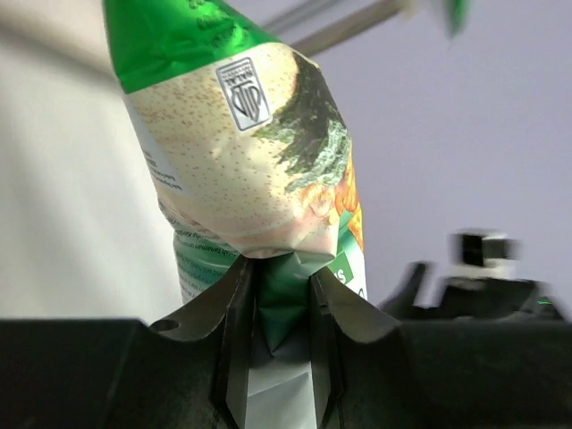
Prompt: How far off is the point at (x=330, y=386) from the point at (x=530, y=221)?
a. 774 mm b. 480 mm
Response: a

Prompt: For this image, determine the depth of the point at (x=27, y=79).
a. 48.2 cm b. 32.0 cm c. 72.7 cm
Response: b

